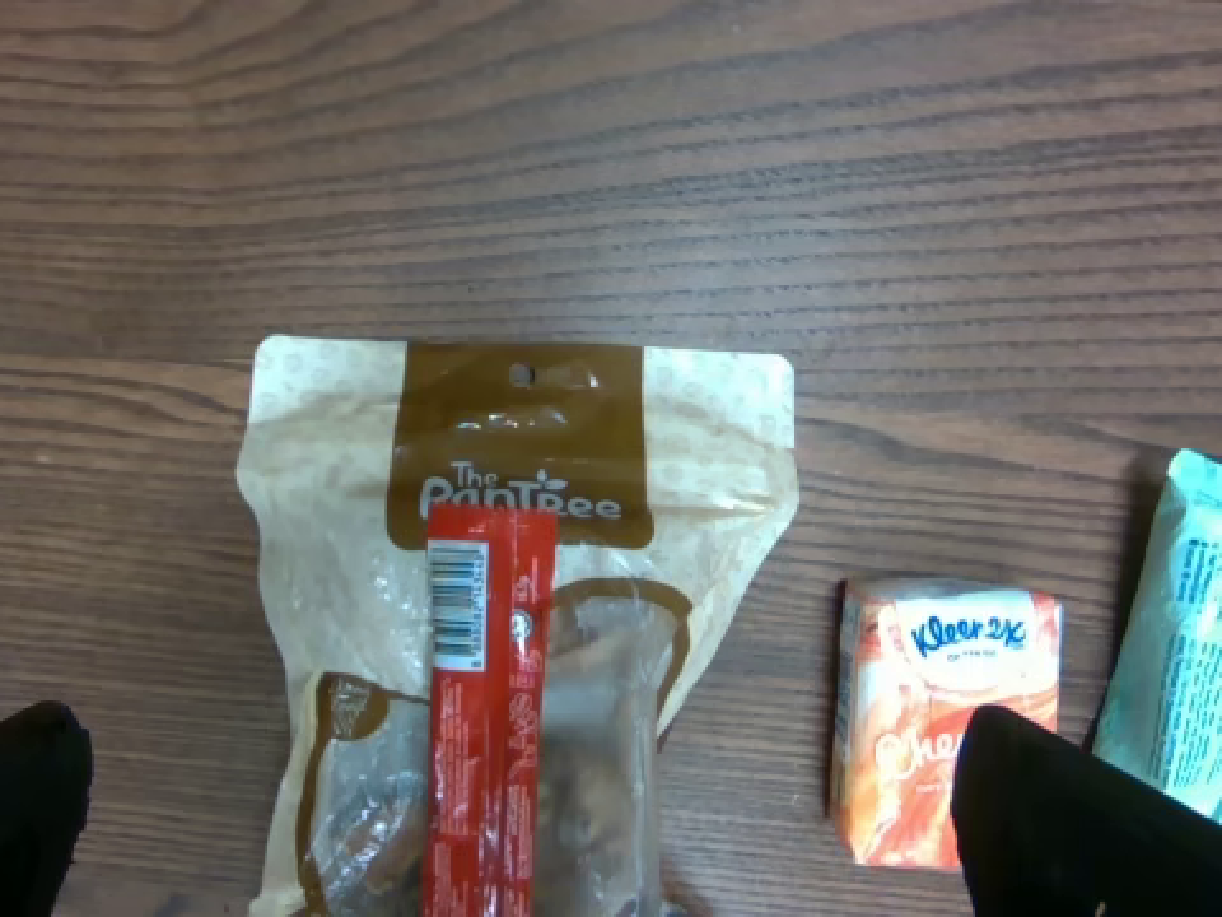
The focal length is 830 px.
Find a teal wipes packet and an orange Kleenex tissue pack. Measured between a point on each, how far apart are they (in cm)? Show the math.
Teal wipes packet: pixel (1213, 711), depth ≈ 21.7 cm
Orange Kleenex tissue pack: pixel (948, 648), depth ≈ 21.7 cm
Offset in the image plane ≈ 7.3 cm
Depth offset = 21.7 - 21.7 = 0.0 cm
Total distance = √(offset in the image plane² + depth offset²) = √(7.3² + 0.0²) = 7.3 cm
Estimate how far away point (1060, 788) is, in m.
0.073
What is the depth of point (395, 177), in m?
0.242
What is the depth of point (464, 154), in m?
0.241
